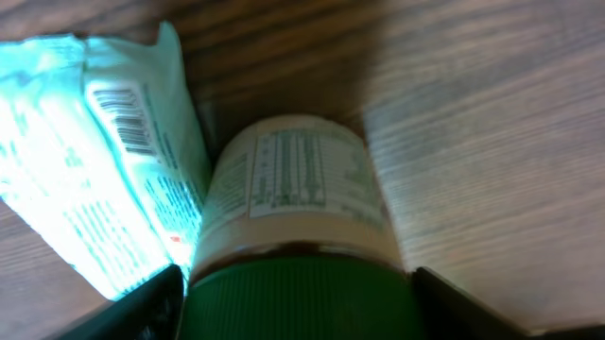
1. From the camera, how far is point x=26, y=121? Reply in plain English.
Point x=26, y=121 lies at roughly 0.093 m from the camera.
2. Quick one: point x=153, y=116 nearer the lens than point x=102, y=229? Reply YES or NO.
YES
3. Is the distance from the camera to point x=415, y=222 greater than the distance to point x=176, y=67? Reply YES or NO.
YES
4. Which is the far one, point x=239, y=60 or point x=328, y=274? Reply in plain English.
Of point x=239, y=60 and point x=328, y=274, the camera is farther from point x=239, y=60.
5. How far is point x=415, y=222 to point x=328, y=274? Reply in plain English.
The distance separating point x=415, y=222 and point x=328, y=274 is roughly 0.112 m.
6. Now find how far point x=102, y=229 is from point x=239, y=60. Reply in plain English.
The Euclidean distance from point x=239, y=60 to point x=102, y=229 measures 0.083 m.
